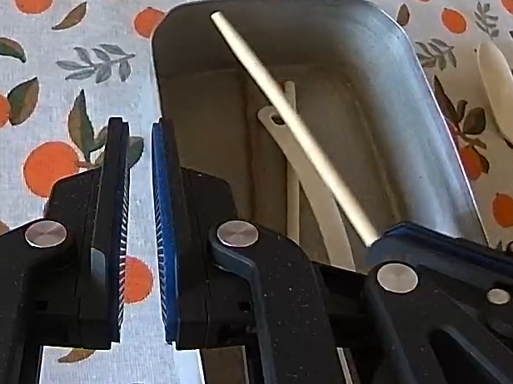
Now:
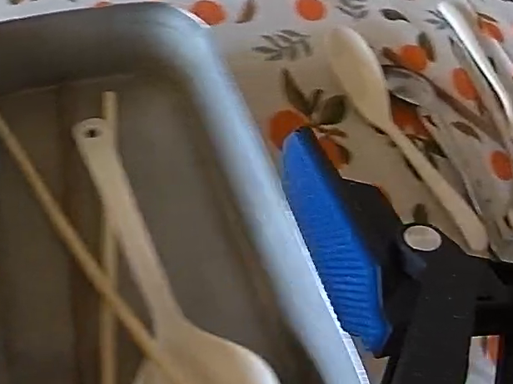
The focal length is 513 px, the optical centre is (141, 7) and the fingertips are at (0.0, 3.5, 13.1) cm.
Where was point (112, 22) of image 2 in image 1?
[309, 13]
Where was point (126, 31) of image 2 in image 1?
[318, 23]
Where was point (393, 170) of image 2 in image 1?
out of view
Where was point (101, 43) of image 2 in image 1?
[292, 33]
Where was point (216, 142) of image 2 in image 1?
[391, 141]
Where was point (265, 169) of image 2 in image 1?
[457, 174]
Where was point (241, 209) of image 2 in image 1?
[413, 207]
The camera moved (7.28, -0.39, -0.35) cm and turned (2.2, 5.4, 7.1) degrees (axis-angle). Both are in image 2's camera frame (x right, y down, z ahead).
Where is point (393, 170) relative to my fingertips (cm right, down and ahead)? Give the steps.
Match in image 1: out of view, so can't triangulate
Depth by eye ≈ 24.4 cm
Right of the camera ≈ 13.7 cm
Down from the camera ≈ 8.9 cm
Offset = (right, down, depth) − fingertips = (13.7, 8.9, 24.4) − (0.0, 3.5, 13.1) = (13.7, 5.4, 11.3) cm
Between the fingers? no
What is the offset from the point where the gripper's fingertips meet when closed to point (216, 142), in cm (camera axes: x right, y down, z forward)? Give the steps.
Match in image 1: (391, 141)
Lens distortion: too large to triangulate
Depth by eye ≈ 23.8 cm
Right of the camera ≈ 3.6 cm
Down from the camera ≈ 6.5 cm
Offset = (right, down, depth) − fingertips = (3.6, 6.5, 23.8) − (0.0, 3.5, 13.1) = (3.6, 3.0, 10.7) cm
Between the fingers? no
